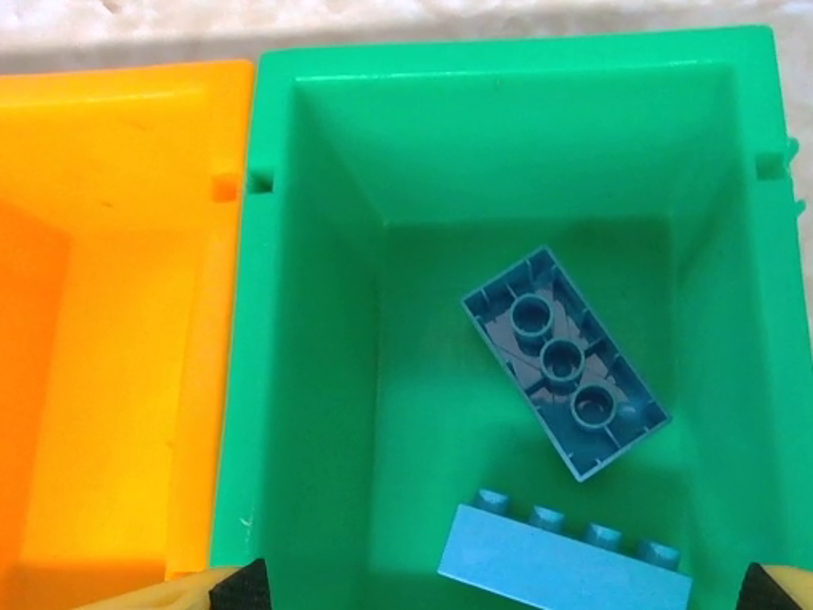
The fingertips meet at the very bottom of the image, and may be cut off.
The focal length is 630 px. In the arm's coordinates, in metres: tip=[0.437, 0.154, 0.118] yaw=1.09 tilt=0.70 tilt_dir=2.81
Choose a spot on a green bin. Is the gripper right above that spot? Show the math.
Green bin: at (513, 59)
Spot straight below the gripper: (534, 563)
Offset right in the image ≈ 0.001 m
Offset up in the image ≈ 0.117 m
Image right, in the arm's axes = (cos(yaw), sin(yaw)) = (cos(1.09), sin(1.09)) = (0.462, 0.887)
Image up, in the arm's axes = (-sin(yaw), cos(yaw)) = (-0.887, 0.462)
Move = offset right * image right + offset up * image up = 0.001 * (0.462, 0.887) + 0.117 * (-0.887, 0.462) = (-0.103, 0.055) m
New position = tip + move = (0.437, 0.154) + (-0.103, 0.055) = (0.334, 0.209) m
Length of the move = sqrt((-0.103)^2 + 0.055^2) = 0.117 m
Lined up (within 0.02 m)? 0.117 >= 0.02, so no
